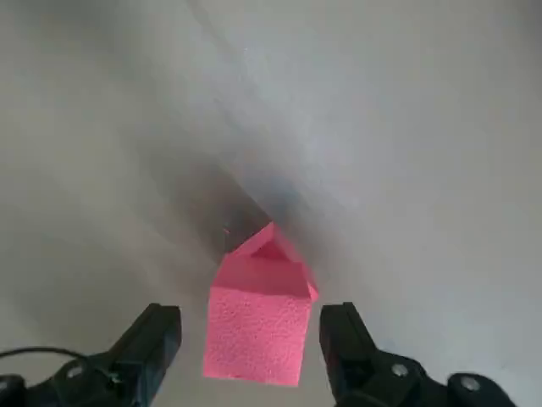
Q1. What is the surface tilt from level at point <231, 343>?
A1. roughly 2°

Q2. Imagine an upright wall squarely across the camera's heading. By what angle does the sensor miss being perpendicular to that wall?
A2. roughly 10°

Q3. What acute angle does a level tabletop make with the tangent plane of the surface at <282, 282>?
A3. roughly 87°

